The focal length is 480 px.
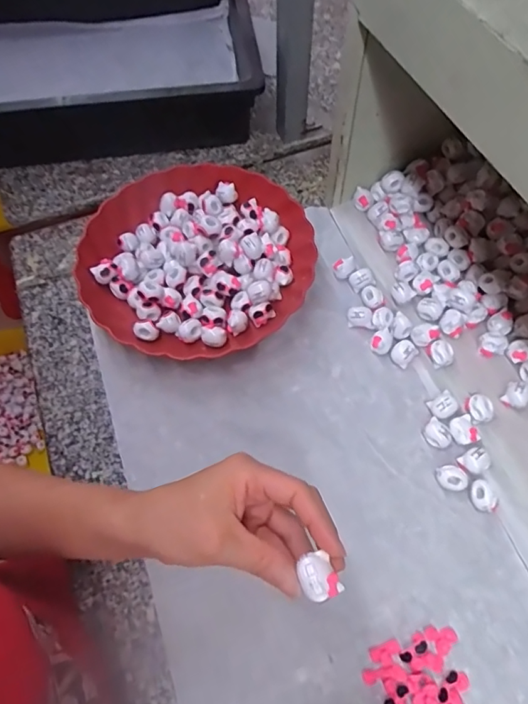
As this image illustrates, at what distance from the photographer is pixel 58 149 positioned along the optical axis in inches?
22.67

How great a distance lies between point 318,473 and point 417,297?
204 mm

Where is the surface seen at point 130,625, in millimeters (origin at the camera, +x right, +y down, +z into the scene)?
(-108, 222, 391)

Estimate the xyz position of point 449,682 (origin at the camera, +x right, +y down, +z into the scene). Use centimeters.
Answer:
(14.1, 25.1, 36.6)

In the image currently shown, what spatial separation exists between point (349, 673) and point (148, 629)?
0.533 ft

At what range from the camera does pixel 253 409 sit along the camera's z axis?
18.25 inches

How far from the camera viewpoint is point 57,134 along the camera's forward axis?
55.1 cm

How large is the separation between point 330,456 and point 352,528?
2.58 inches

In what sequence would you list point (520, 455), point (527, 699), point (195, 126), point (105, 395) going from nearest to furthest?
point (527, 699)
point (520, 455)
point (105, 395)
point (195, 126)

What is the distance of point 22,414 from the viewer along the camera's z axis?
44.39 inches

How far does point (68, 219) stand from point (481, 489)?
0.54 metres

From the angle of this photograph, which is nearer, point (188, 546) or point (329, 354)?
point (188, 546)

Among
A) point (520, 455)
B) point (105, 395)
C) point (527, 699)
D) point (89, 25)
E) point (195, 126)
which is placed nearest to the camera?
point (527, 699)

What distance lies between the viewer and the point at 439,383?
47.2 centimetres

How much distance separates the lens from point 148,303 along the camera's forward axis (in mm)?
488

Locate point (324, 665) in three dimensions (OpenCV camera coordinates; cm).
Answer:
(4.7, 24.3, 37.4)

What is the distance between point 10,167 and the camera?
59.4 centimetres

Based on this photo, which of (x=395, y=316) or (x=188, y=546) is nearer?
(x=188, y=546)

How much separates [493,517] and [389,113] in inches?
15.21

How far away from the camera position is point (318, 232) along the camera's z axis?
55.6 centimetres

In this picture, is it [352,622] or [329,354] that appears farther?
[329,354]

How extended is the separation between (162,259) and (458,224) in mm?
318

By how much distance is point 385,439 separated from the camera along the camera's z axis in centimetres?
45.3
